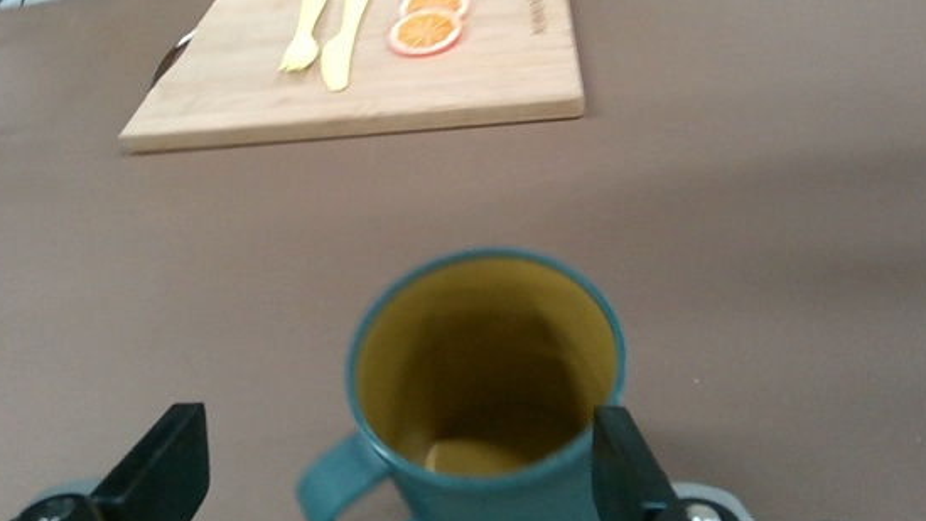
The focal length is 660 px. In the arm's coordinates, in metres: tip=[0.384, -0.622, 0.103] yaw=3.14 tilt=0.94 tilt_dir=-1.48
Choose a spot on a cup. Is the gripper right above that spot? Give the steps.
Cup: pixel (486, 408)
Going straight down, the gripper lands at: (413, 480)
Gap right in the picture ≈ 0.017 m
Gap up in the picture ≈ 0.063 m
Picture right, in the arm's axes = (cos(yaw), sin(yaw)) = (cos(3.14), sin(3.14)) = (-1.000, 0.002)
Picture up, in the arm's axes = (-sin(yaw), cos(yaw)) = (-0.002, -1.000)
Move = gap right × picture right + gap up × picture up = 0.017 × (-1.000, 0.002) + 0.063 × (-0.002, -1.000) = (-0.017, -0.063) m
Goal = tip + move = (0.384, -0.622) + (-0.017, -0.063) = (0.367, -0.685) m
Length of the move = √((-0.017)² + (-0.063)²) = 0.065 m
Lined up (within 0.02 m)? 0.065 ≥ 0.02, so no
